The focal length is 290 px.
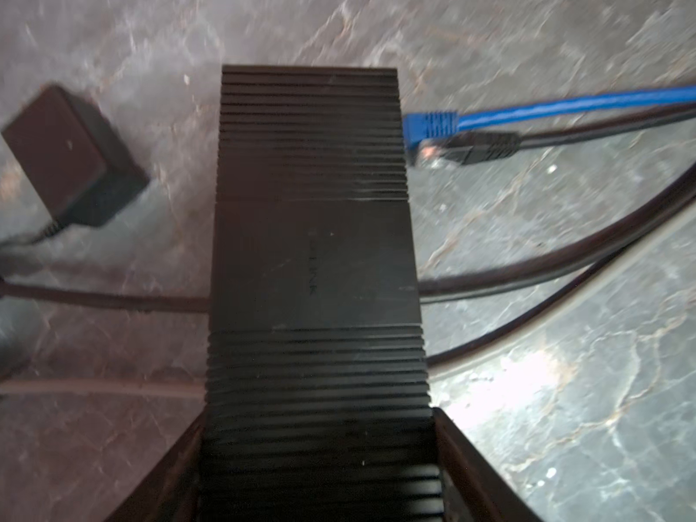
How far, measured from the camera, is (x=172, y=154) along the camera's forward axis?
14.4 cm

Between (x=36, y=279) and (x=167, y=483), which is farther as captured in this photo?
(x=36, y=279)

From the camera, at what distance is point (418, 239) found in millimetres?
143

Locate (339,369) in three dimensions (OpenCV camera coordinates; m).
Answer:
(-0.003, 0.029, 0.085)

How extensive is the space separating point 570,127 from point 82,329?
255mm

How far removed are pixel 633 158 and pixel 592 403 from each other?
10.6 centimetres

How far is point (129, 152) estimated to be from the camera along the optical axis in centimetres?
14.3

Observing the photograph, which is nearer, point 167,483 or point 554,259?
point 167,483

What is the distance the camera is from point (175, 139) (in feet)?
0.475

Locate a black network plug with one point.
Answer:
(480,147)

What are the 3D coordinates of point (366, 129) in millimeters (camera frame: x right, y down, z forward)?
(6, -44, 105)

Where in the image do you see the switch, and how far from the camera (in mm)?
(313, 252), 92 mm

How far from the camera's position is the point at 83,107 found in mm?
127

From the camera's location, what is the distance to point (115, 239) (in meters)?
0.139

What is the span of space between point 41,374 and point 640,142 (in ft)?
1.004

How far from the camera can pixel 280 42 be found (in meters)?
0.151

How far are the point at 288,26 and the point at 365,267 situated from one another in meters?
0.137

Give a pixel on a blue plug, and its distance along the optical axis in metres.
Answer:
(433,124), 0.137 metres

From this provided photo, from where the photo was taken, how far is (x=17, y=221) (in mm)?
138
